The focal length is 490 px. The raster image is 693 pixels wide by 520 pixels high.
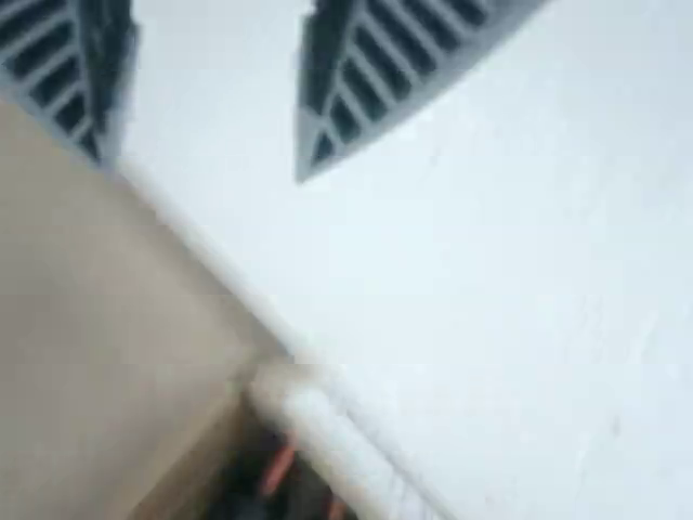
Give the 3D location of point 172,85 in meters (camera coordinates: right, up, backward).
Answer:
(-0.092, 0.092, -0.271)

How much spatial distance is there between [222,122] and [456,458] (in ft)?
0.737

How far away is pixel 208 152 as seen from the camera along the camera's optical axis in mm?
269

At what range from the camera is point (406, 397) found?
269 mm

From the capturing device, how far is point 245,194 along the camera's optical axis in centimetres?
26.9

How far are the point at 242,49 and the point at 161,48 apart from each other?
4.3 centimetres

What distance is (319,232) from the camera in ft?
0.897

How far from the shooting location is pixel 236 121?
27.5 centimetres

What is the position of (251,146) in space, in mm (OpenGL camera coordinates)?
(-49, 59, -274)

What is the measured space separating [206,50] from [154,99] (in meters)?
0.040

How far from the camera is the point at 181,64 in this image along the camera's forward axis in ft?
0.897

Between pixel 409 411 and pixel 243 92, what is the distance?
200 mm

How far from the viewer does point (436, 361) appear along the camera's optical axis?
275mm

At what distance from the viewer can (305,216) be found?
27.3 cm
